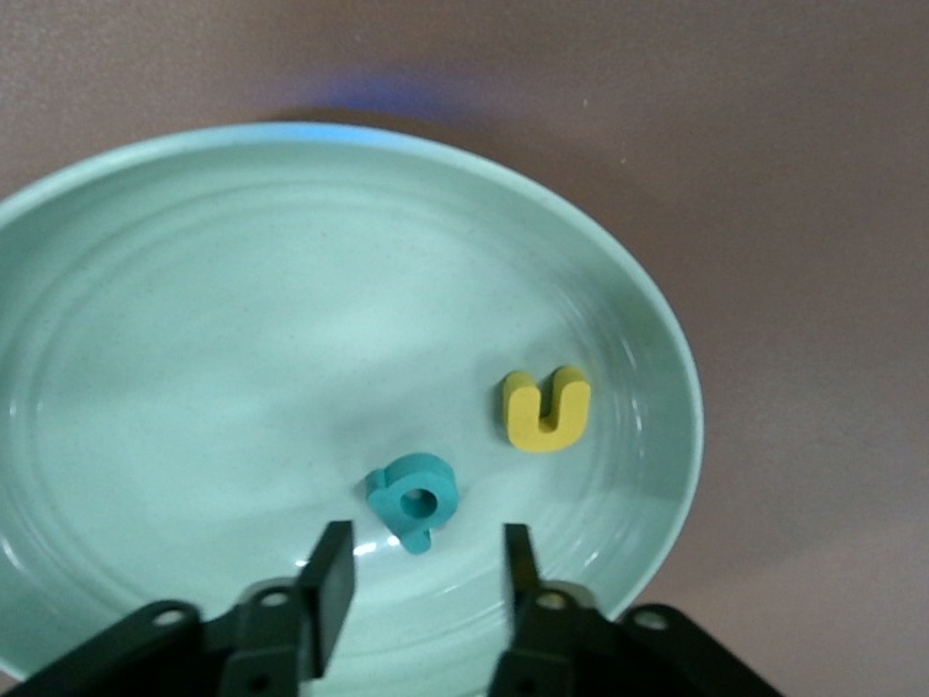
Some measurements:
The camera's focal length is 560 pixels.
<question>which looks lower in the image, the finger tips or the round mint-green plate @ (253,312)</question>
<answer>The finger tips.</answer>
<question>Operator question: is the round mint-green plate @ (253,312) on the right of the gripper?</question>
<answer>No.</answer>
